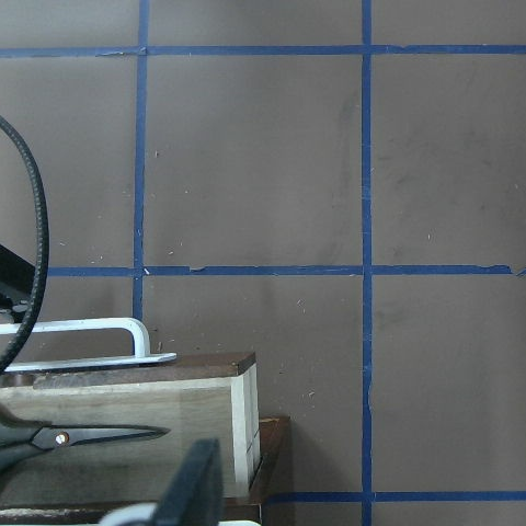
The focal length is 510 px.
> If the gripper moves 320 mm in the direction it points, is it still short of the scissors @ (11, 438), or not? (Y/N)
N
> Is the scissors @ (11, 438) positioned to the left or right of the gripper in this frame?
left
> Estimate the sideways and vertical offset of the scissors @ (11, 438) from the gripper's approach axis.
left 232 mm, then down 79 mm
